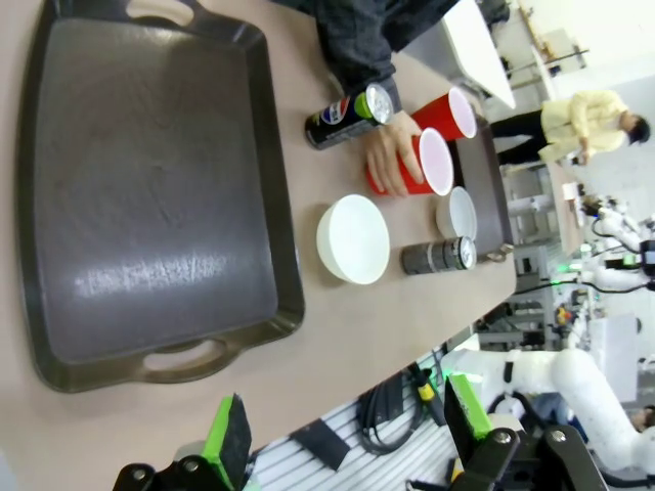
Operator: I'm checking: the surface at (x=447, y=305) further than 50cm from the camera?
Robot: yes
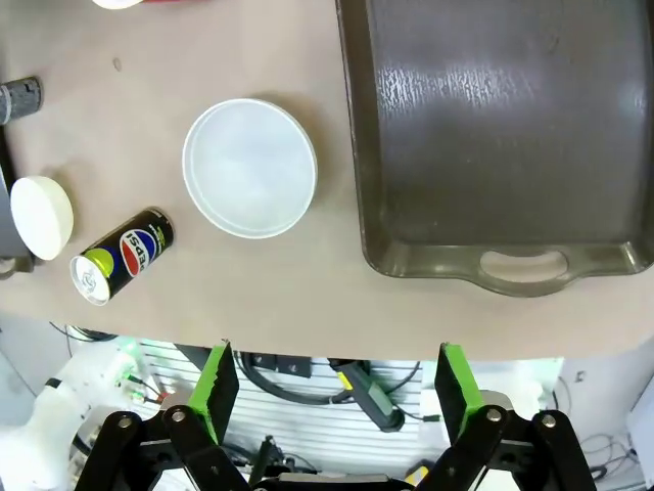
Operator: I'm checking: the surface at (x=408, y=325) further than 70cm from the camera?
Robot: no
